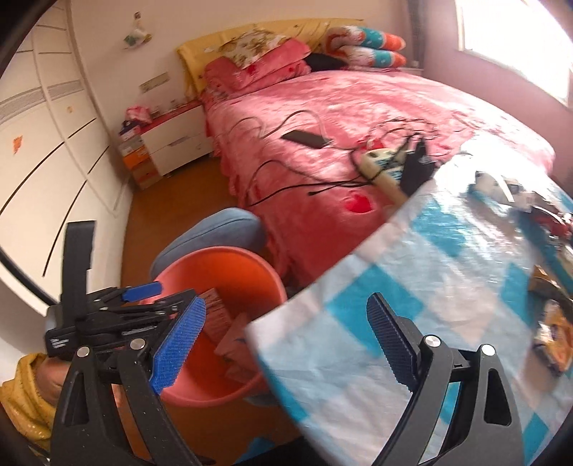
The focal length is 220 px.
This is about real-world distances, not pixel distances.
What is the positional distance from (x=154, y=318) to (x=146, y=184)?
179.5 centimetres

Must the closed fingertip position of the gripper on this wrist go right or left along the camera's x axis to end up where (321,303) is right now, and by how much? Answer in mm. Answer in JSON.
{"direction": "right", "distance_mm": 23}

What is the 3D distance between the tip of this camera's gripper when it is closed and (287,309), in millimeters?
32

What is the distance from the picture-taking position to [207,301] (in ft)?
1.10

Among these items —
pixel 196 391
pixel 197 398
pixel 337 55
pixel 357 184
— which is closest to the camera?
pixel 197 398

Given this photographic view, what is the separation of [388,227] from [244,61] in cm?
143.0

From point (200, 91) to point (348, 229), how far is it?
1762 millimetres

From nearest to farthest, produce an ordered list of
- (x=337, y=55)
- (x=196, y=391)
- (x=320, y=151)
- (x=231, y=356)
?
(x=196, y=391) < (x=231, y=356) < (x=320, y=151) < (x=337, y=55)

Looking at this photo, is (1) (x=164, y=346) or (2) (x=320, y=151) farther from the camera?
(2) (x=320, y=151)

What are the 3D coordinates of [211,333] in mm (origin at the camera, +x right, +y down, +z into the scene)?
(-135, 168, 344)

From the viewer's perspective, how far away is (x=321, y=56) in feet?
4.43

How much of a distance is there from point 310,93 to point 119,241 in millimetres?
1424

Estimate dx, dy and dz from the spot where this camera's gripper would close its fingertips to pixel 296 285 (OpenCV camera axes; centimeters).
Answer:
(1.7, 7.2, 36.9)

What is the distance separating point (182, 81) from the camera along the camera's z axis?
4.406 ft

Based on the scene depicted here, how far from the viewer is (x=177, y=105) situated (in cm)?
147.2

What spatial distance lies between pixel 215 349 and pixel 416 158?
1.481ft

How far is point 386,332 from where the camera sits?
8.6cm

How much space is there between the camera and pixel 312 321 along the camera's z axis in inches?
5.80

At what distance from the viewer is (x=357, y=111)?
0.68 metres

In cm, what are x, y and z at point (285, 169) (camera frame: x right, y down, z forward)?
(-0.6, -14.9, 46.7)

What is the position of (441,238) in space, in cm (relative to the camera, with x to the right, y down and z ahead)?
(14.3, 0.1, 17.1)

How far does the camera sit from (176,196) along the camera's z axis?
1351 mm

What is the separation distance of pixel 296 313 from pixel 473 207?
0.23 m

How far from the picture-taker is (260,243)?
462mm

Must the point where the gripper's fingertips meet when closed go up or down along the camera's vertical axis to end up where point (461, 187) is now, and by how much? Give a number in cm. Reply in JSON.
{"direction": "up", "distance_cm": 10.0}

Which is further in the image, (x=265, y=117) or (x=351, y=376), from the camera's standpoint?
(x=265, y=117)

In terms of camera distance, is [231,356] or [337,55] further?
[337,55]
